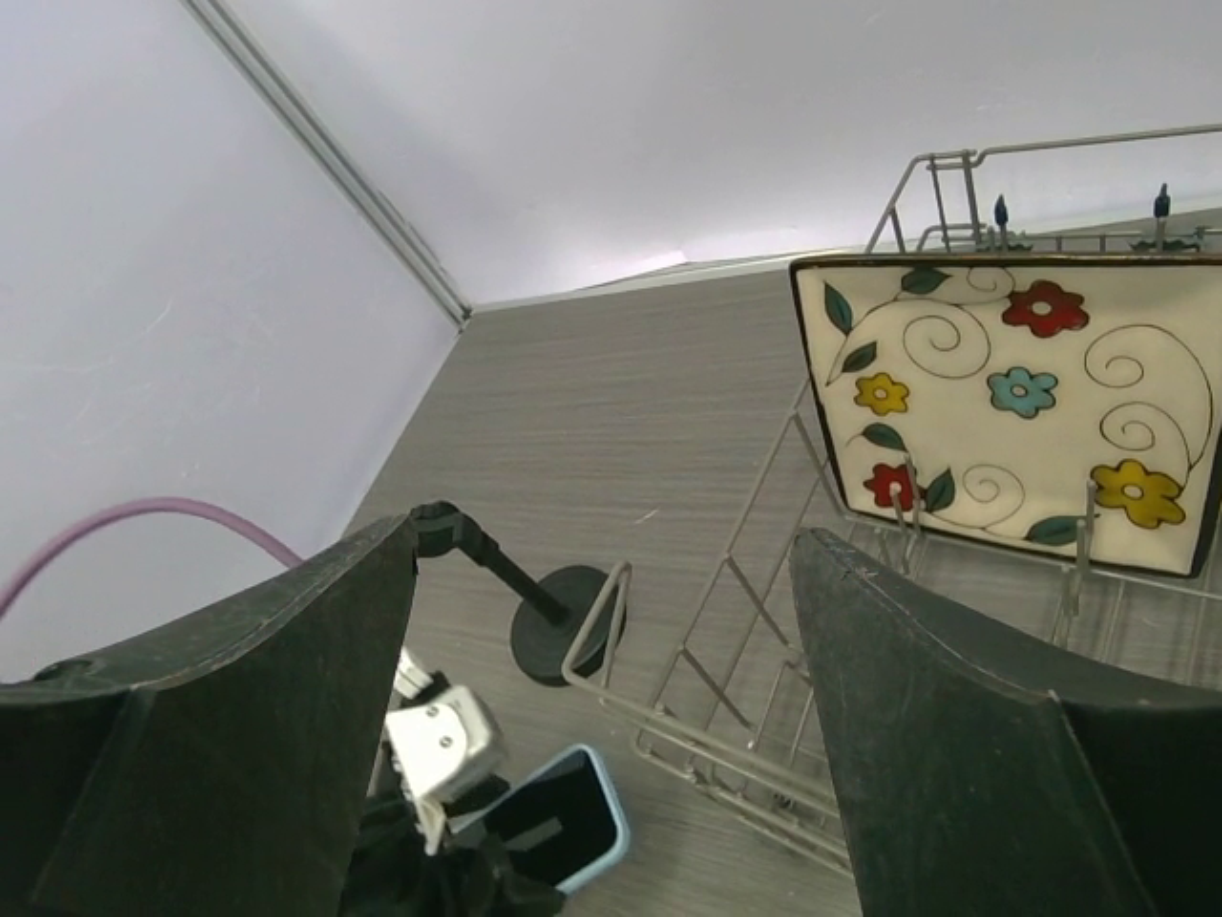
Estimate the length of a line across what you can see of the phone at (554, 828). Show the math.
Real size ≈ 7.7 cm
Opposite edges: (521, 784), (591, 879)
Size in the image = √((591 - 521)² + (879 - 784)²) = 118 px
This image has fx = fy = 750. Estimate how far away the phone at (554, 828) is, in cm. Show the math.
Depth = focal length · real size / size in the image = 750 · 7.7 / 118 = 48.9 cm
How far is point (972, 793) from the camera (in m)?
0.076
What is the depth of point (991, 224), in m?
0.733
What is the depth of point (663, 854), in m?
0.511
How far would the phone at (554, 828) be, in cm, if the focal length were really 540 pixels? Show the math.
Depth = focal length · real size / size in the image = 540 · 7.7 / 118 = 35.2 cm
